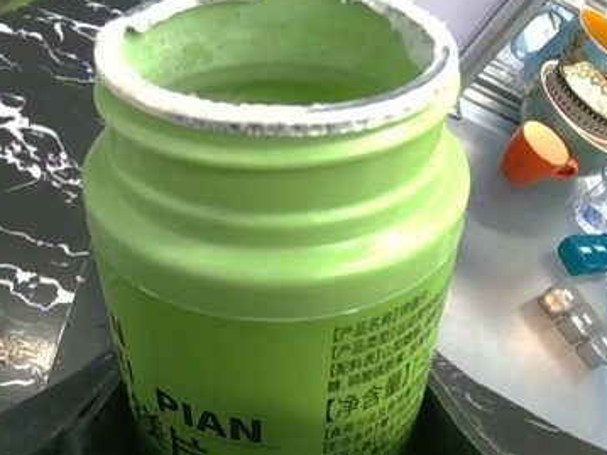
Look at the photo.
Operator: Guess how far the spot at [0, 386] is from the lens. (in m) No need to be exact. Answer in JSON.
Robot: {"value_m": 0.37}
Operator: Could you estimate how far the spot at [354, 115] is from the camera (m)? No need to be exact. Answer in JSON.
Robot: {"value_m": 0.07}
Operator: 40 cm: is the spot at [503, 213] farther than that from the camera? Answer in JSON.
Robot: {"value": true}
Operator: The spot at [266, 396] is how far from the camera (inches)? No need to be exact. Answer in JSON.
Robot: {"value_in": 3}
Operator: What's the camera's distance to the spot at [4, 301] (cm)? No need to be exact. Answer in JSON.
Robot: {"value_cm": 40}
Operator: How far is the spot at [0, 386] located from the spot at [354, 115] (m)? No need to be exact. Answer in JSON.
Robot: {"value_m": 0.37}
